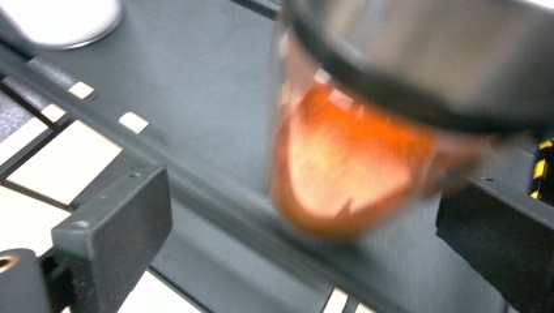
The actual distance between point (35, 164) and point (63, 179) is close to 0.06 m.
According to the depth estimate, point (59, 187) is 0.47 m from the camera.
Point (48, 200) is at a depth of 0.46 m.
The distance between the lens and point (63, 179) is 0.48 m.
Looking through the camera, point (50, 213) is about 0.45 m away.
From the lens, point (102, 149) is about 0.50 m away.
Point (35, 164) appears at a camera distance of 0.48 m.
